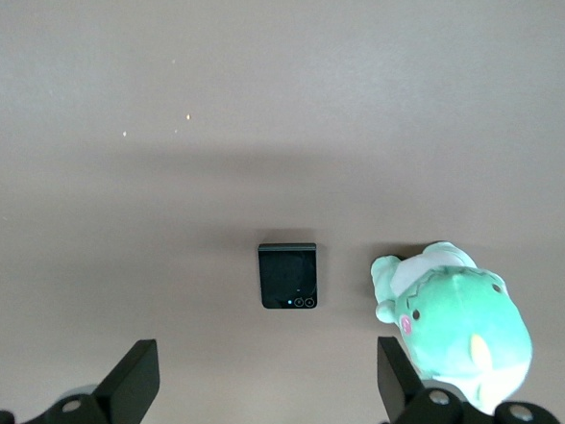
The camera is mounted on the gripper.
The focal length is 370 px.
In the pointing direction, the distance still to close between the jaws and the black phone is 28.5 cm.
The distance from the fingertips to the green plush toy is 18.3 cm.
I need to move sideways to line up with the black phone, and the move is 0.7 cm to the right.
